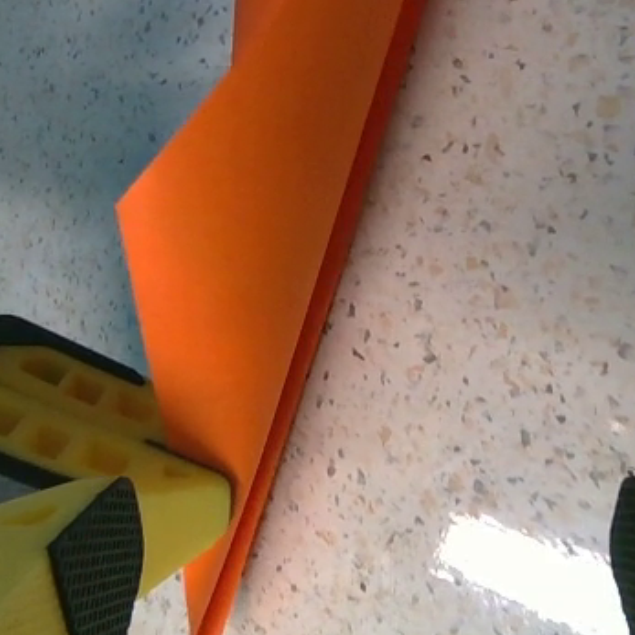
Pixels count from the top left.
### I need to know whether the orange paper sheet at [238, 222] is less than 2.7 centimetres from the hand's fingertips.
No

